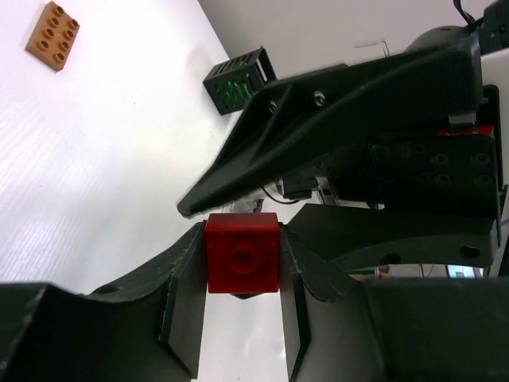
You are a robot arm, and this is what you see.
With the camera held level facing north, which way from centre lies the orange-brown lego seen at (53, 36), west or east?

West.

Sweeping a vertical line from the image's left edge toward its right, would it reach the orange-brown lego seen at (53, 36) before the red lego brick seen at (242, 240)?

Yes.

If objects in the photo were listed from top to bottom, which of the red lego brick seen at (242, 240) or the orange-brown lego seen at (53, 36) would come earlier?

The orange-brown lego.

